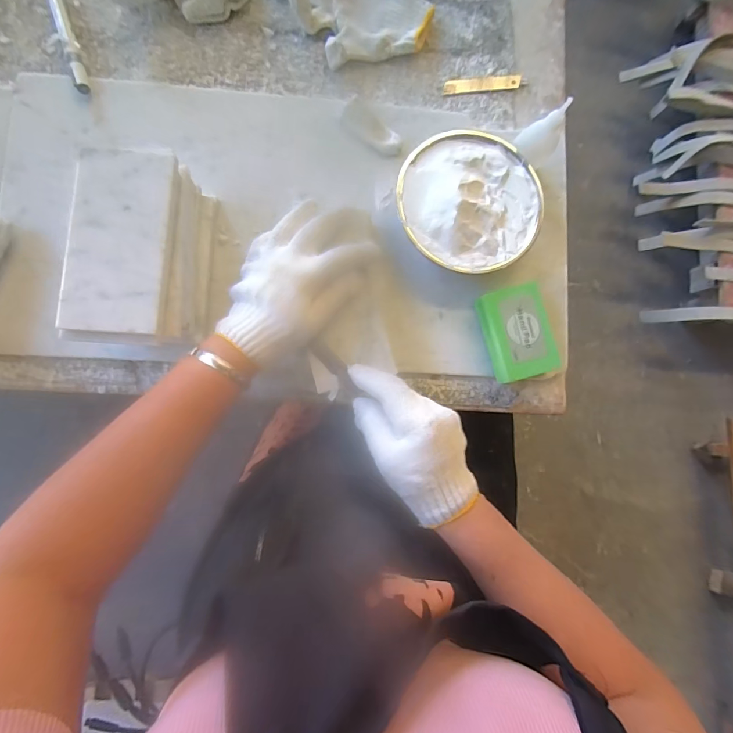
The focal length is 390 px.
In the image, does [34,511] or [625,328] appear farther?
[625,328]

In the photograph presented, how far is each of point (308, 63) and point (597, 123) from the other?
1.253 metres

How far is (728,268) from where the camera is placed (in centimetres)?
119.7

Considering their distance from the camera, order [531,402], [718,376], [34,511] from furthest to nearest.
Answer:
1. [718,376]
2. [531,402]
3. [34,511]

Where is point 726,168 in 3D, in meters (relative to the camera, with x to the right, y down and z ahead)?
(1.075, -0.591, 1.173)

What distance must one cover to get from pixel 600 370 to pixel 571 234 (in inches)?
19.29

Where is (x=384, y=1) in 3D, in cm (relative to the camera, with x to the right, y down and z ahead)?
(2.0, -41.6, 44.8)

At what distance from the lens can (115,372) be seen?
406mm

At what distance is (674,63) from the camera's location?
115.4cm

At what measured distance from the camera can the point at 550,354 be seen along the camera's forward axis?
16.05 inches

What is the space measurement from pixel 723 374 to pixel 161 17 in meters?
1.787

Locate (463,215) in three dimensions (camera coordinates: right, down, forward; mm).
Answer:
(95, -148, 385)

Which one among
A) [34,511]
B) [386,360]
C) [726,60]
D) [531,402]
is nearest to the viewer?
[34,511]

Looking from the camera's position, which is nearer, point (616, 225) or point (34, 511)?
point (34, 511)

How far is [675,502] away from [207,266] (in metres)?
1.583

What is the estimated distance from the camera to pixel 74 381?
403 mm

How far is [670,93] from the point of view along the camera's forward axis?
1179mm

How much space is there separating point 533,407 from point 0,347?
56.0 cm

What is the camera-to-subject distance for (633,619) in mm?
1305

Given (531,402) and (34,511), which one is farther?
(531,402)

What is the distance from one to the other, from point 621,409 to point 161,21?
1.560 metres

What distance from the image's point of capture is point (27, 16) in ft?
1.430

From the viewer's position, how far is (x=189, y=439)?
0.996ft
